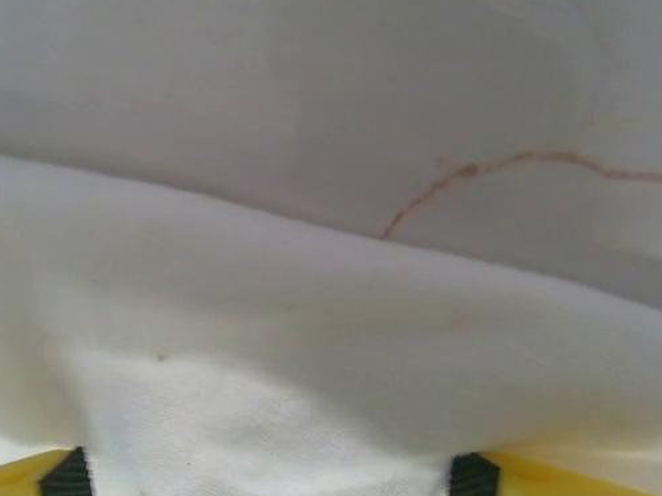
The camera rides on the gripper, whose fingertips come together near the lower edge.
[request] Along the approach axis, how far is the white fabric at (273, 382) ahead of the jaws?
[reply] 8 millimeters
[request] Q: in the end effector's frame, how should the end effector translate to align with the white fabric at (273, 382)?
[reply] 1 millimeter to the right and 14 millimeters up
